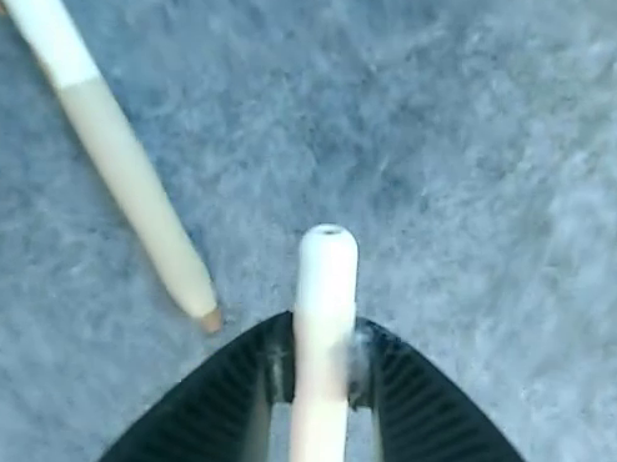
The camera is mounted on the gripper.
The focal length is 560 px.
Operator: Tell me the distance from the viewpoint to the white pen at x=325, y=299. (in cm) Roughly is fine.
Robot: 12
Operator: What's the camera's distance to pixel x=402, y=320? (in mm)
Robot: 153
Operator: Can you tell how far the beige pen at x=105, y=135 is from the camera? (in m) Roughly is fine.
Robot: 0.13
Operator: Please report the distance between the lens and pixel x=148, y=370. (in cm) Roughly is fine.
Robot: 16
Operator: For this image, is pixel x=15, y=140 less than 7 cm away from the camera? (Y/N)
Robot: N
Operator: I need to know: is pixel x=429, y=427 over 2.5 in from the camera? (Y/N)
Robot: Y
